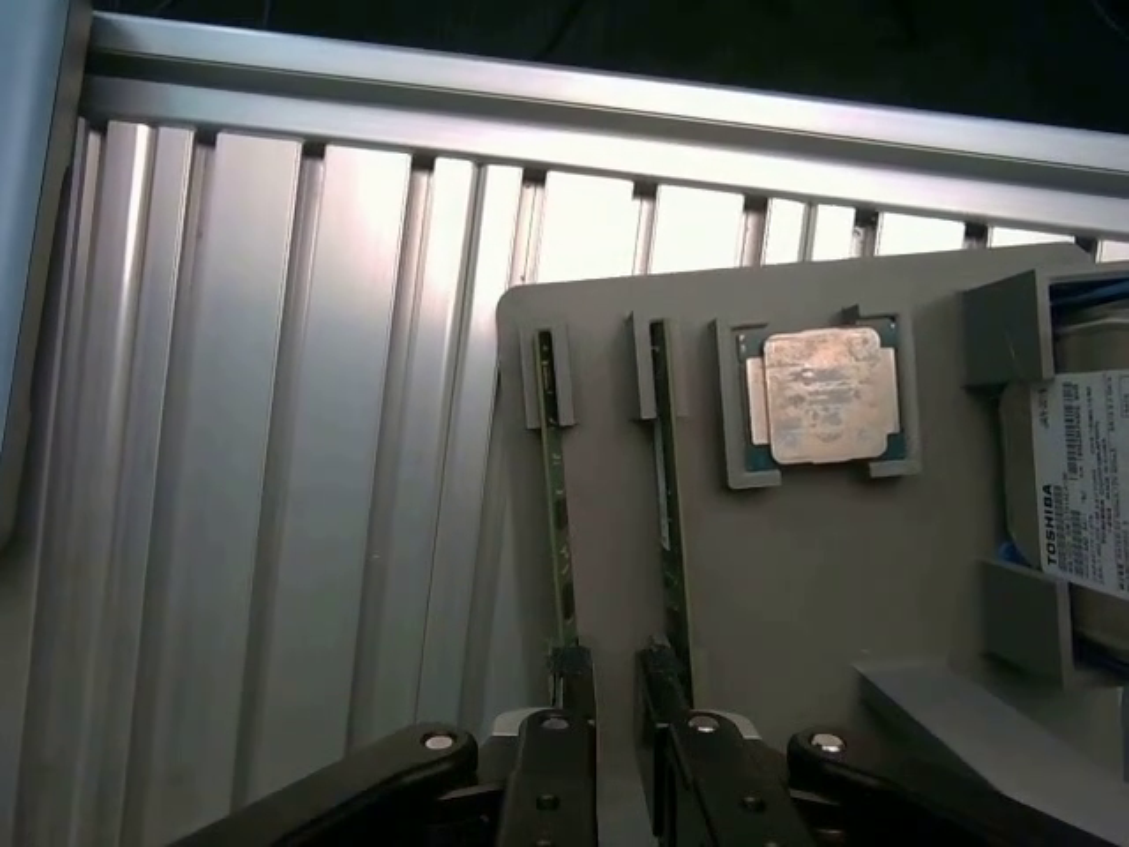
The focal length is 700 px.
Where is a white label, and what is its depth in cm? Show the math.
Position in the image: (1078, 473)
Opposite edges: (1080, 374), (1080, 584)
Size in the image = 584 - 374 = 210 px
True size ≈ 6.1 cm
Distance from the camera = focal length × true size / size in the image = 700 × 6.1 / 210 = 20.3 cm
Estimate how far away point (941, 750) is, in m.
0.19
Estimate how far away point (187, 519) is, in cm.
24.9
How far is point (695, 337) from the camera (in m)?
0.24
